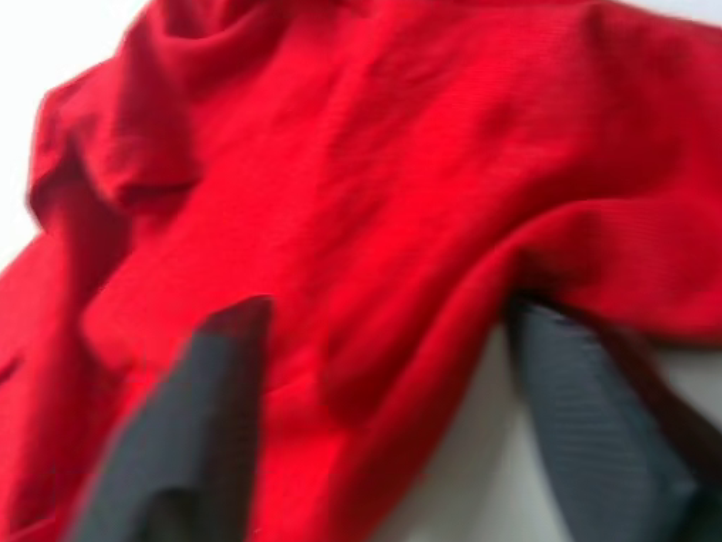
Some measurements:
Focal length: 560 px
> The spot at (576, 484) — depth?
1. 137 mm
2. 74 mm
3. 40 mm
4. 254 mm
2.
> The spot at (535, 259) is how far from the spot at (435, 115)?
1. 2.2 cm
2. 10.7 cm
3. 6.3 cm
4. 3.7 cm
4.
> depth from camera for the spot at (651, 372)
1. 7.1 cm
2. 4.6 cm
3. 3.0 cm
1.
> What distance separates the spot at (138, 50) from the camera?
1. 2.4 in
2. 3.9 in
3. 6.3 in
3.
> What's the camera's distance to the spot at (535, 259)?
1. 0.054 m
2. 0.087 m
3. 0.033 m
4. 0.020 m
2.
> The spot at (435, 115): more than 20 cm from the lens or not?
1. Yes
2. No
2.
